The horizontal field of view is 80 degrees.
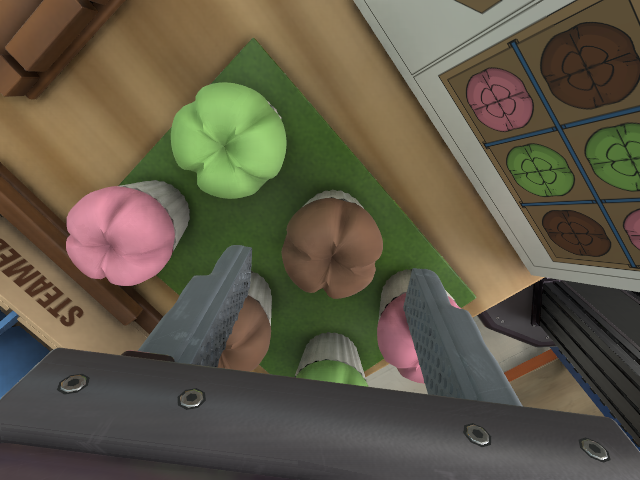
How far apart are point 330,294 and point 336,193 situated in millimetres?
60

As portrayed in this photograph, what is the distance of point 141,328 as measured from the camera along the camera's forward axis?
265 mm

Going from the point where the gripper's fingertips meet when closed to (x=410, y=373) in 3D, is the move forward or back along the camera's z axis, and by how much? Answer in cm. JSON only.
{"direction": "forward", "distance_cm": 3.7}

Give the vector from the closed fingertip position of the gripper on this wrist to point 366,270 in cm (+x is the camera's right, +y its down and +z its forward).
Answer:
(1.8, -0.2, 2.0)

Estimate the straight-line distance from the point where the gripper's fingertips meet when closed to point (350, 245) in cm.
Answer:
1.9

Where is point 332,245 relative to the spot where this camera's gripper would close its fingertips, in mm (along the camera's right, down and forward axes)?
(2, -14, 11)

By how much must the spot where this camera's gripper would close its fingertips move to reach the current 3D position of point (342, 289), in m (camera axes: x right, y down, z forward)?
(0.007, 0.007, 0.019)

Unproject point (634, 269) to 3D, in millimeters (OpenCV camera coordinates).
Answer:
(145, 14, 176)

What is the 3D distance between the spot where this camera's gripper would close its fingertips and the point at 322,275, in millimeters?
18

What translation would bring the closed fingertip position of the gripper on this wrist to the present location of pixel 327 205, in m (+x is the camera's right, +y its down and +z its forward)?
(-0.001, -0.032, 0.015)

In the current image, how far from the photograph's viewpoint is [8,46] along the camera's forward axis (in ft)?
0.624

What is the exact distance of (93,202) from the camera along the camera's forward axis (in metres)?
0.177

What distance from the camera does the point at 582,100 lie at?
5.49 inches

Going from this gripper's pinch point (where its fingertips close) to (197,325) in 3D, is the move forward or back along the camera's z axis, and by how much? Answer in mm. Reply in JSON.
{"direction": "back", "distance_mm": 57}

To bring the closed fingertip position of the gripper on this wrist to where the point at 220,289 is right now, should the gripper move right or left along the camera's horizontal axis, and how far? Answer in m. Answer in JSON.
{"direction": "left", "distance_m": 0.037}

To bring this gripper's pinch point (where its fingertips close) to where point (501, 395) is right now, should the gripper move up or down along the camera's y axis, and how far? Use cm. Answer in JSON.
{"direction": "down", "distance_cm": 2.2}

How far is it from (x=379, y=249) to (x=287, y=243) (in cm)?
4.5

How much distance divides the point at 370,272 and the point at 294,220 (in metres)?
0.045

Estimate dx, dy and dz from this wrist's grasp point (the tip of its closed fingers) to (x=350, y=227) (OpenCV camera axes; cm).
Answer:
(1.0, -2.2, 0.9)

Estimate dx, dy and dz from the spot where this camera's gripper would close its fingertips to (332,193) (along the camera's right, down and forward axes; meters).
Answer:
(0.003, -0.041, 0.044)
